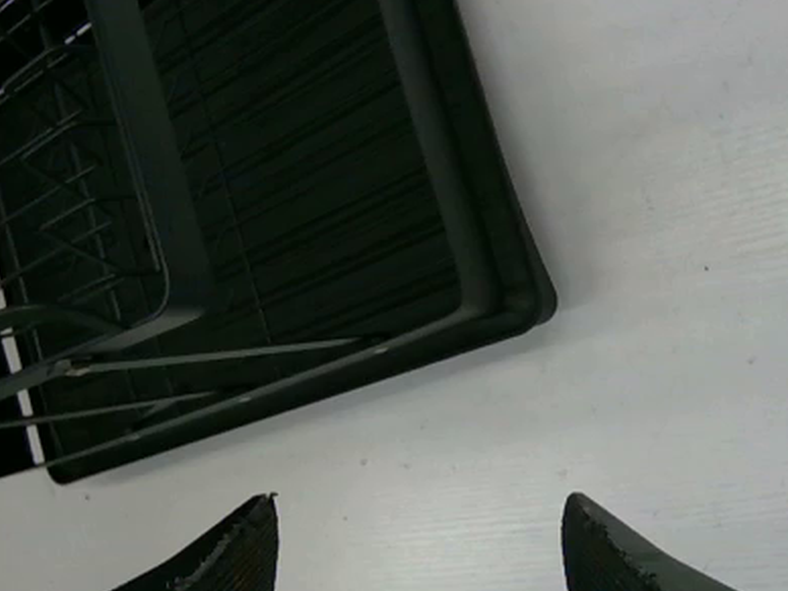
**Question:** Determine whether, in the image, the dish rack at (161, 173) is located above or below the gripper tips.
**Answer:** Above.

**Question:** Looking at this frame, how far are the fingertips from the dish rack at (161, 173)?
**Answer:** Approx. 5.2 inches.

